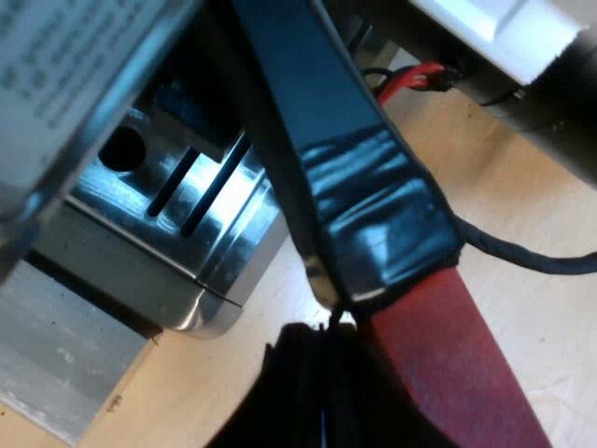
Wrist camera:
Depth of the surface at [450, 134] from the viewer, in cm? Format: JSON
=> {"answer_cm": 31.6}
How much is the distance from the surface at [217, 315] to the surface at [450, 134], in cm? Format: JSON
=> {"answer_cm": 16.7}
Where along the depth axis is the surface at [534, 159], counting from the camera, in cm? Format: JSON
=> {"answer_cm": 32.1}
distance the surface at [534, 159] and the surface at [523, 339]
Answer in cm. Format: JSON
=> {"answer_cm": 10.1}
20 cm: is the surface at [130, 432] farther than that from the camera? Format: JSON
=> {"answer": true}
